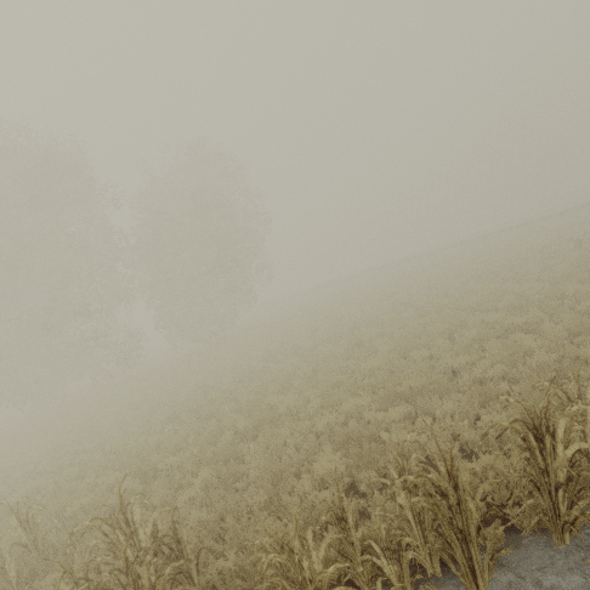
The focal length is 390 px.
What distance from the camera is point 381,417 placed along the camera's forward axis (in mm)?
7618

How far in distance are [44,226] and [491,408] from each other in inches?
955

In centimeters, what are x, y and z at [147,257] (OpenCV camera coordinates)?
(-1071, -255, 2841)

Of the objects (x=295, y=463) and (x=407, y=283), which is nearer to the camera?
(x=295, y=463)

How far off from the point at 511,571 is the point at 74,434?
1616 cm

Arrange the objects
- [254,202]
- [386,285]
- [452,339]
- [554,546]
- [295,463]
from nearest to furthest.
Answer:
[554,546] → [295,463] → [452,339] → [386,285] → [254,202]

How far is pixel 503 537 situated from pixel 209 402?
10.8 metres

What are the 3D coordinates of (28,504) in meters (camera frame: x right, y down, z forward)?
(-7.01, 5.53, 9.69)

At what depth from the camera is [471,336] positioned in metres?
11.0

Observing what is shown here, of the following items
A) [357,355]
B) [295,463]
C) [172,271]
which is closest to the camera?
[295,463]

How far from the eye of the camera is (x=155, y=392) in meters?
18.9

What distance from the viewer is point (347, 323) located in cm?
1996

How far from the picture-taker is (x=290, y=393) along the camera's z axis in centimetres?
1066

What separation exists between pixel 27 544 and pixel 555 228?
3161cm

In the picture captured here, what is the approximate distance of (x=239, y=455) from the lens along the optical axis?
881cm

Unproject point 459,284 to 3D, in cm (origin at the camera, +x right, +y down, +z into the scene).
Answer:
(837, -43, 1999)

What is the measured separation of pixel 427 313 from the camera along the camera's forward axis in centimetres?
1600

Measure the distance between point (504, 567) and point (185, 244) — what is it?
92.0 ft

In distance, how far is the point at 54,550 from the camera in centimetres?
651

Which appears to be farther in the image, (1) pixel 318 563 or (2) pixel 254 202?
(2) pixel 254 202

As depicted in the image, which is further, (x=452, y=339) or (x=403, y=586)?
(x=452, y=339)

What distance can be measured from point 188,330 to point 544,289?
75.0ft
